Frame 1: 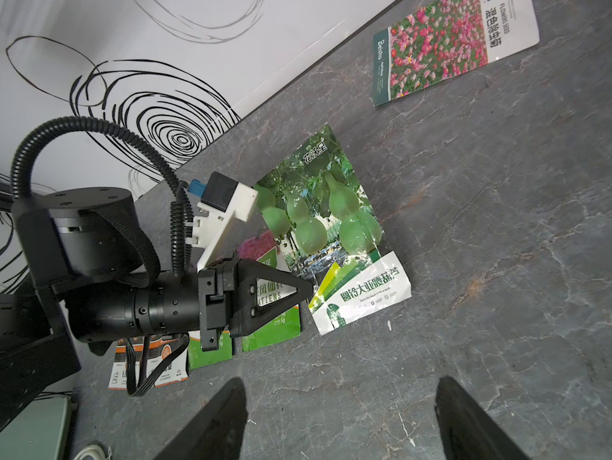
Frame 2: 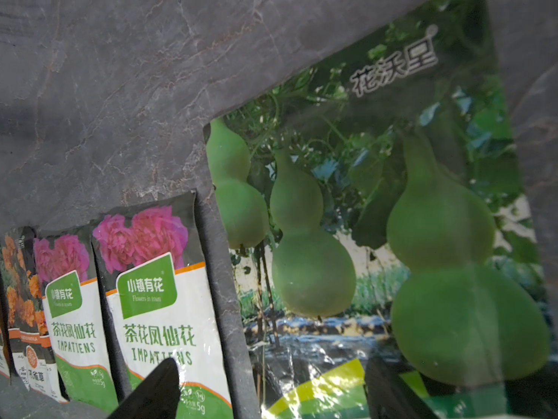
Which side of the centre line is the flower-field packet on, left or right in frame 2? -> Left.
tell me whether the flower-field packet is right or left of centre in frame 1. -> Right.
